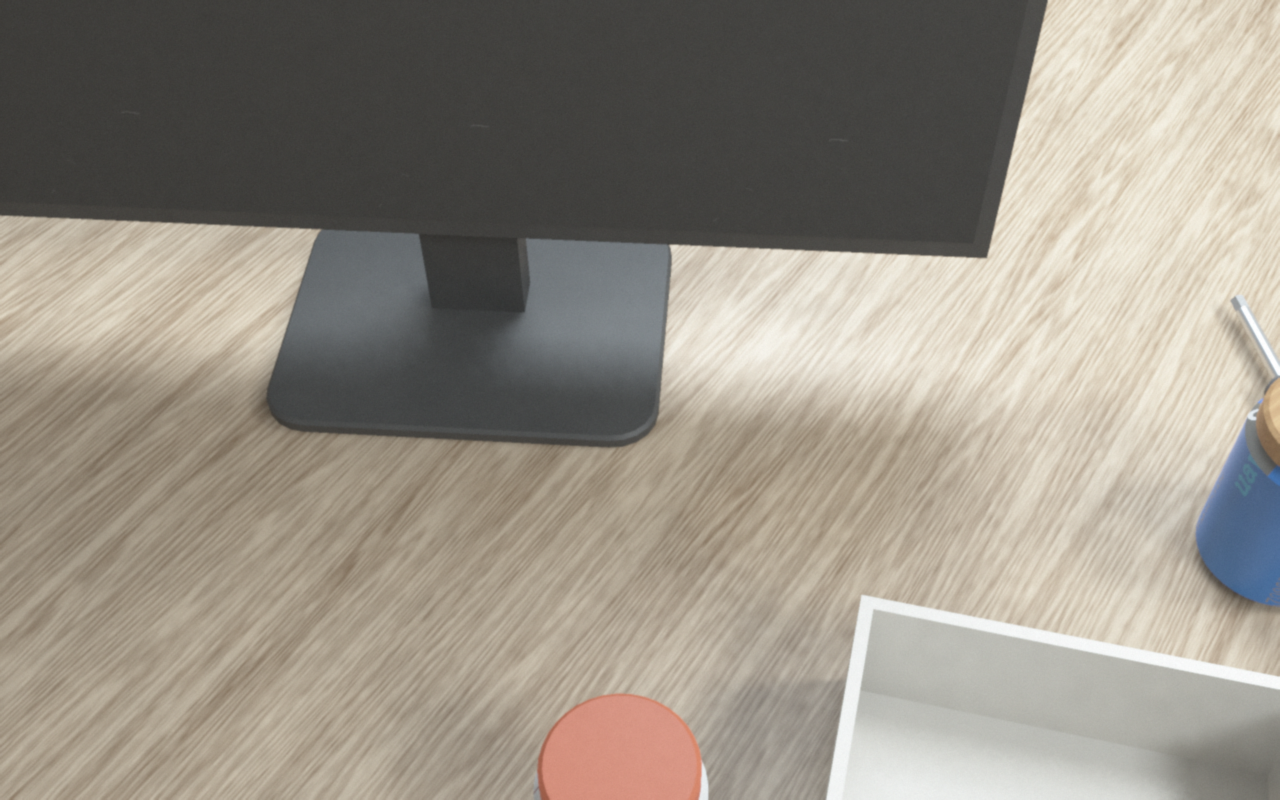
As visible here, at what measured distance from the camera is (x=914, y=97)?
27.33 inches

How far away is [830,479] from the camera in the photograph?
776mm

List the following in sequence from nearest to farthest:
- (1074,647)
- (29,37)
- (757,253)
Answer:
(1074,647)
(29,37)
(757,253)

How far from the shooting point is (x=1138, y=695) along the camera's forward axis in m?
0.637

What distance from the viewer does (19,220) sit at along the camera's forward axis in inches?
36.06

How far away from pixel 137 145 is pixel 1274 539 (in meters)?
0.599

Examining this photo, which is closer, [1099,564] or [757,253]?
[1099,564]

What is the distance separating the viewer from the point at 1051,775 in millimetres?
661

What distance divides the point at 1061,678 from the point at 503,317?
1.229 ft

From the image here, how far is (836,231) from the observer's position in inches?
30.08

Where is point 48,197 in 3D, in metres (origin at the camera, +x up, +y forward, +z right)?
(0.110, 0.789, -0.322)

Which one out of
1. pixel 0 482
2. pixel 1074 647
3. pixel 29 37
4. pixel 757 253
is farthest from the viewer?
pixel 757 253

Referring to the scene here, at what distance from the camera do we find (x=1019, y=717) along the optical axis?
0.675m

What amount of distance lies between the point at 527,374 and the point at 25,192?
0.949 feet

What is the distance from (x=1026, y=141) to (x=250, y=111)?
503mm

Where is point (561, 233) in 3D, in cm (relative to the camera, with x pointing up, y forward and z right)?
(9.0, 78.1, -4.2)

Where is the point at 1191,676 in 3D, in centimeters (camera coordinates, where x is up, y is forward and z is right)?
(-11.8, 61.7, 23.5)

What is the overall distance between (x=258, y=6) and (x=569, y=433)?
0.881 feet

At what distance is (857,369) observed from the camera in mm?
826

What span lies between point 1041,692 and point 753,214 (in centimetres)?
28.0

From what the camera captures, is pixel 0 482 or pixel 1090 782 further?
pixel 0 482

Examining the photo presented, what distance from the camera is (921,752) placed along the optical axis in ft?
2.197

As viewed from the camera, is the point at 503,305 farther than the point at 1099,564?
Yes
